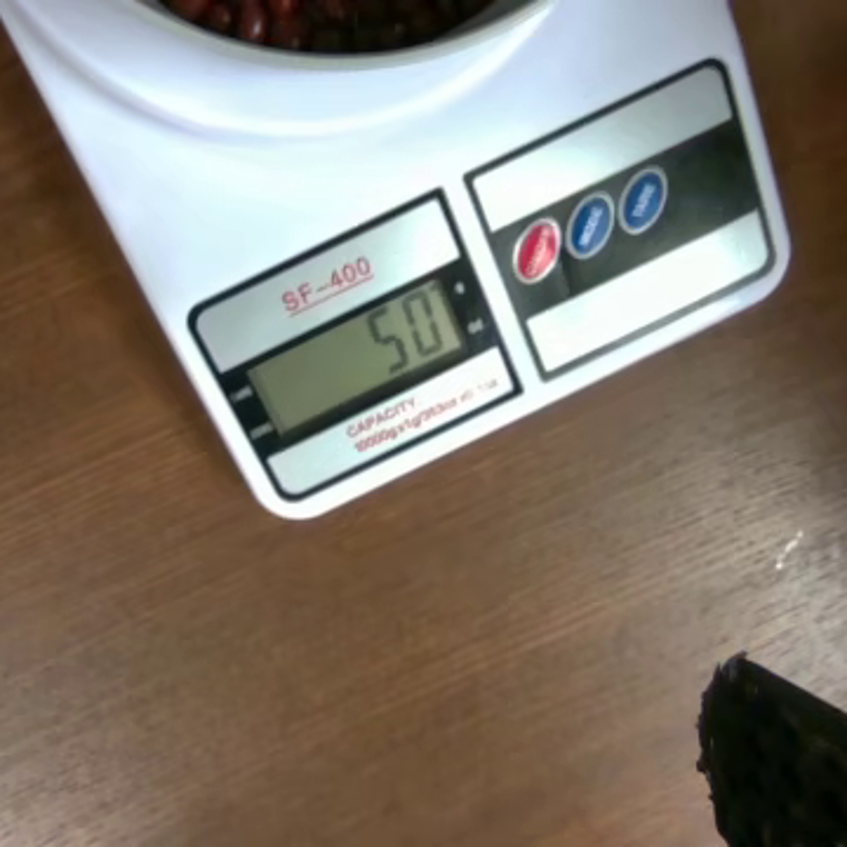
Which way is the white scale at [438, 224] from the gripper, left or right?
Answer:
right
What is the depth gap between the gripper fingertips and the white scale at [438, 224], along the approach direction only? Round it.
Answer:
about 11 centimetres
